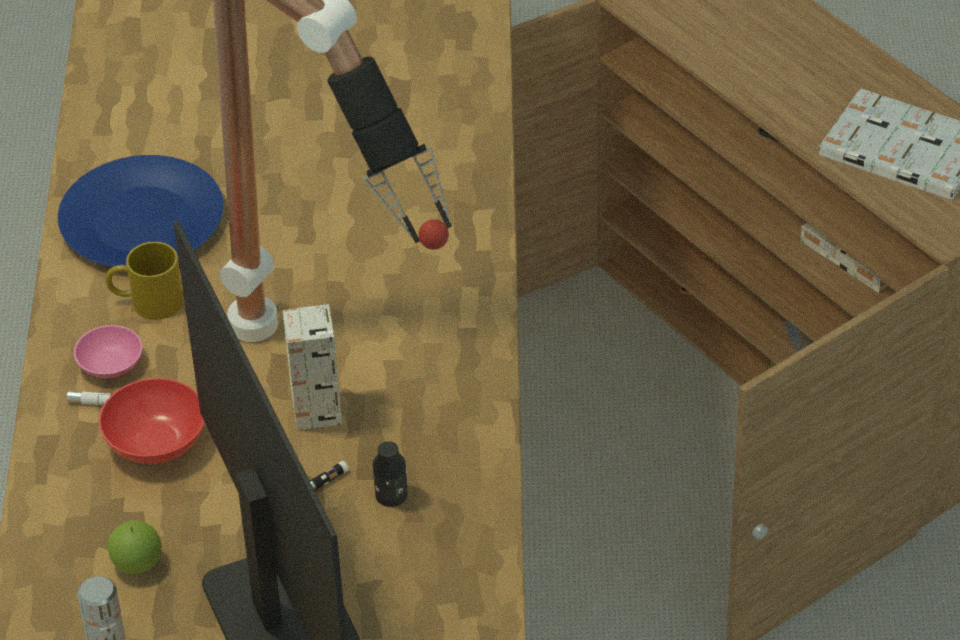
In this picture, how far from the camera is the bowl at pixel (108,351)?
441 cm.
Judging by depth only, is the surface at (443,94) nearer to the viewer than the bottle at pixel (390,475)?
No.
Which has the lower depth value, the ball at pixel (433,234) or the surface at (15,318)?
The ball at pixel (433,234).
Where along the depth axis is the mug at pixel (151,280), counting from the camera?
440 cm.
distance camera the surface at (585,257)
563 cm.
